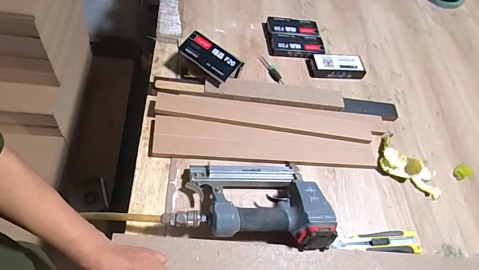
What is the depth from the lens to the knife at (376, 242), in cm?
52.2
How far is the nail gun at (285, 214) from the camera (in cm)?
51.6
